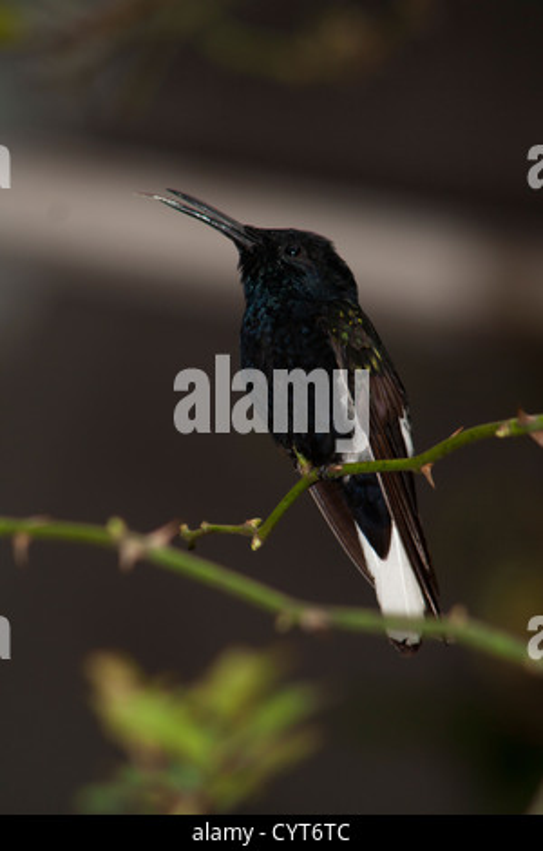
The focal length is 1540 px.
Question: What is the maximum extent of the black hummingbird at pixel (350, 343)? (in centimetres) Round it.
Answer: 11cm

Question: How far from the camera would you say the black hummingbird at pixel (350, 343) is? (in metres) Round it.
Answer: 0.34m

